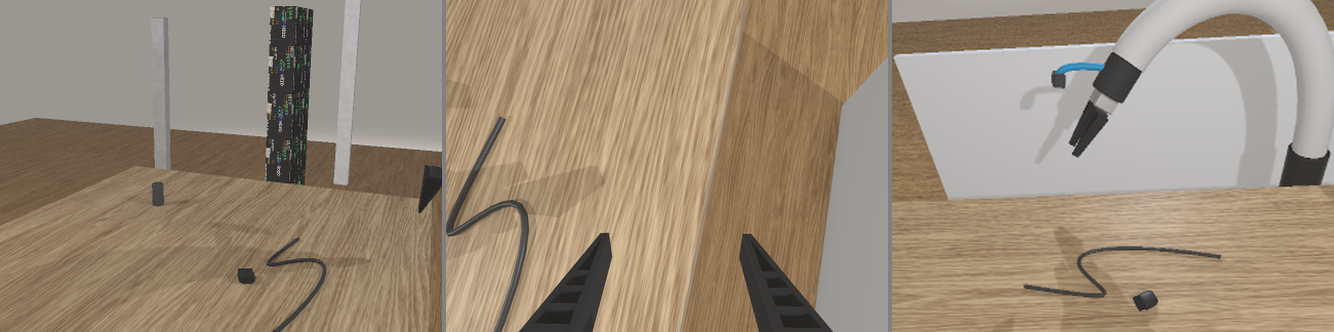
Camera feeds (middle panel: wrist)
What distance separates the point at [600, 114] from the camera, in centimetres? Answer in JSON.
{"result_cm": 28.0}
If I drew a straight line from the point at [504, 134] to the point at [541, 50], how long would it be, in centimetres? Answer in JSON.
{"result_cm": 10.6}
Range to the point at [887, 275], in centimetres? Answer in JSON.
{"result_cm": 46.7}
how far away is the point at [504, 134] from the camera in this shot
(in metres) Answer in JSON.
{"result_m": 0.305}
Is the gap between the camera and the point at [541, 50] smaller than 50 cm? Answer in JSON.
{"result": true}
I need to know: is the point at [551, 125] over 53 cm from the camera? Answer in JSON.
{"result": false}
